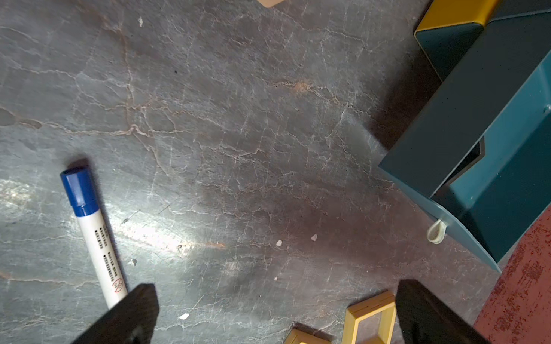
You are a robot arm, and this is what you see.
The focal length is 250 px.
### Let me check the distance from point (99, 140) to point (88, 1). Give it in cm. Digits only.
8.8

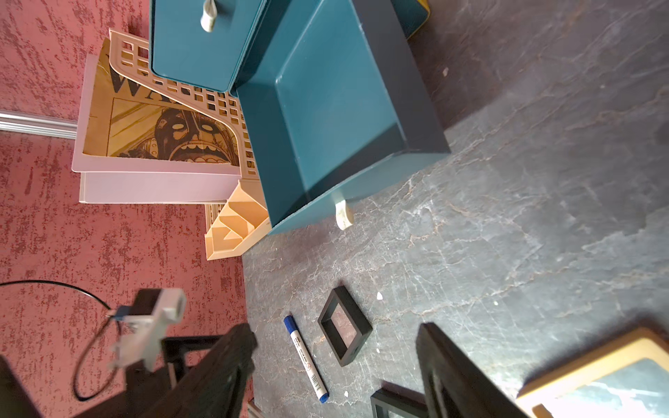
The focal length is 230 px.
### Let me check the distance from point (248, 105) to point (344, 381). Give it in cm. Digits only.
38.0

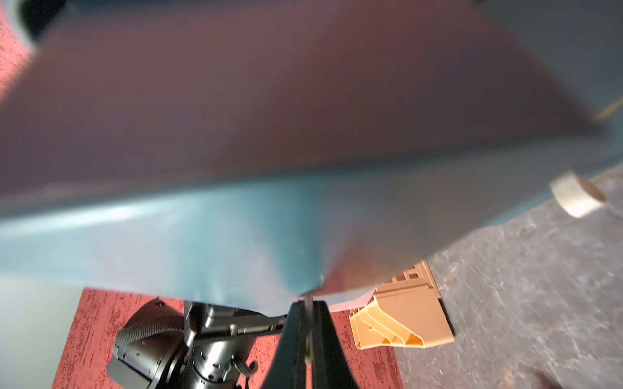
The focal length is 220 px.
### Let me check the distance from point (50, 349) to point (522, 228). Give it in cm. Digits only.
112.3

